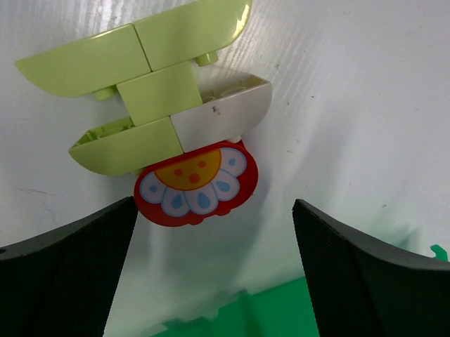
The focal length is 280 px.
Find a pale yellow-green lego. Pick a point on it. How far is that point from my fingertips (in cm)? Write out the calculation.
Where the fingertips would meet: pixel (213, 203), depth ≈ 14.9 cm
Pale yellow-green lego: pixel (164, 93), depth ≈ 11.5 cm
Forward = object depth − fingertip depth = 11.5 − 14.9 = -3.4 cm
Right of the fingertips ≈ -1.9 cm
Down from the fingertips ≈ -5.0 cm
Distance = √(forward² + right² + down²) = √((-3.4)² + (-1.9)² + (-5.0)²) = 6.3 cm
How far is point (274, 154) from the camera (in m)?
0.171
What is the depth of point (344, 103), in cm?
16.3
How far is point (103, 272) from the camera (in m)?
0.112
